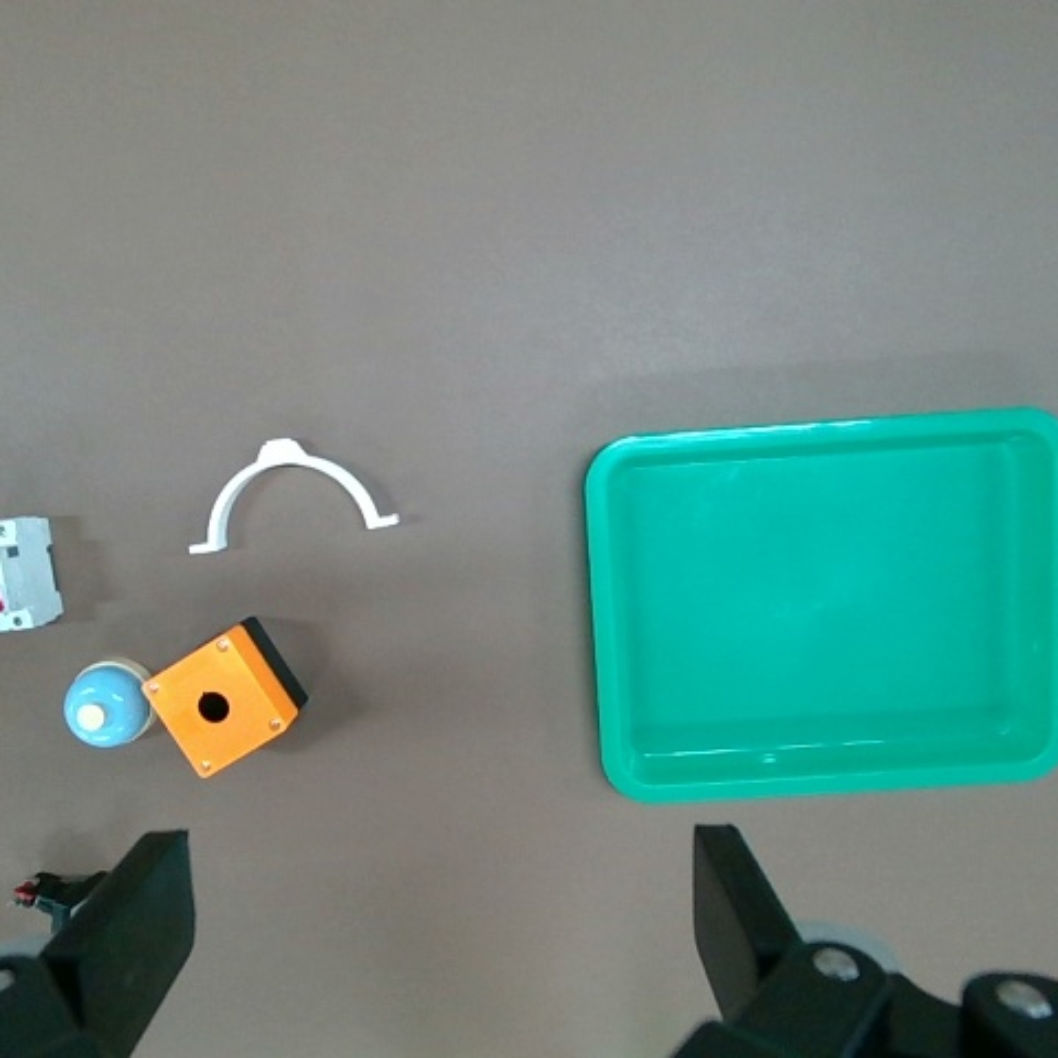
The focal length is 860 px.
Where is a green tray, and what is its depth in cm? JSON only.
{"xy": [834, 605], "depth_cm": 61.2}
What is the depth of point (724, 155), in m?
0.579
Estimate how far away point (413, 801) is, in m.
0.643
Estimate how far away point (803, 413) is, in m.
0.599
